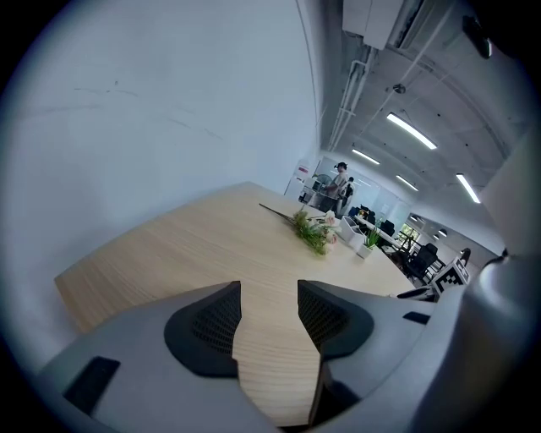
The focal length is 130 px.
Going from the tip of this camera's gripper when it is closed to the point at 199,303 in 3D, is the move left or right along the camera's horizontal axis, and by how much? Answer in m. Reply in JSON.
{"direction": "left", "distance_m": 0.048}

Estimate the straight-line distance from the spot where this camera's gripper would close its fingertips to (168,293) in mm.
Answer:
140

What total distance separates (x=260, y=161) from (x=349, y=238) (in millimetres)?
911

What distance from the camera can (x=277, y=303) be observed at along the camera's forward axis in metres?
0.172

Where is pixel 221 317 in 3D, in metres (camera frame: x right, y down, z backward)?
(-0.033, 0.067, -0.070)

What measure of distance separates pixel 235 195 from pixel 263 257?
35.7 cm

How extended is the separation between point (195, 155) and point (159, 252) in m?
0.471

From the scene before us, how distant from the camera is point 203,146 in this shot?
483 millimetres

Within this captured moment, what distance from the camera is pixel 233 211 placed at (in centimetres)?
39.5

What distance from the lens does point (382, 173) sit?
145.83 inches

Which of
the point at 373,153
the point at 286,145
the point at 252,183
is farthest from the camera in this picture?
the point at 373,153

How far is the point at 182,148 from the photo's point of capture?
0.398 m

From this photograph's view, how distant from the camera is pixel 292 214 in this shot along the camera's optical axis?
0.590 metres

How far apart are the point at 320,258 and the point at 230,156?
0.694 metres

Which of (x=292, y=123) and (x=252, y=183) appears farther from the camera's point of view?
(x=292, y=123)

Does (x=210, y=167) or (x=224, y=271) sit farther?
(x=210, y=167)

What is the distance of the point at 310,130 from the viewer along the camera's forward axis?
7.196 ft

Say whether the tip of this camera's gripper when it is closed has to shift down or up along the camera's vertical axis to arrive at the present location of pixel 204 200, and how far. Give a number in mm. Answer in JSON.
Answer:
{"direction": "up", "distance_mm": 108}

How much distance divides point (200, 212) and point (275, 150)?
116.7cm

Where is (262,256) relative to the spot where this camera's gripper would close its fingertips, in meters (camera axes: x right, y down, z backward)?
(-0.023, 0.027, -0.147)

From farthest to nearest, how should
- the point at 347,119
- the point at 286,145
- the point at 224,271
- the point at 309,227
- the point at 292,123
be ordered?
the point at 347,119, the point at 286,145, the point at 292,123, the point at 309,227, the point at 224,271

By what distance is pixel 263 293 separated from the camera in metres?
0.181

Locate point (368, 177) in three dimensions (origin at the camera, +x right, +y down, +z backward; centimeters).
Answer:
(374.6, -154.3, -397.9)

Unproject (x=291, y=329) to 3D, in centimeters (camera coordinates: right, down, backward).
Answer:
(2.9, 15.2, -14.0)

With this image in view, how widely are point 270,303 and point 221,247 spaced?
0.135 m

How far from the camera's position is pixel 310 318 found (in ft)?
0.232

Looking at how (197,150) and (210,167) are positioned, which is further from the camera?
(210,167)
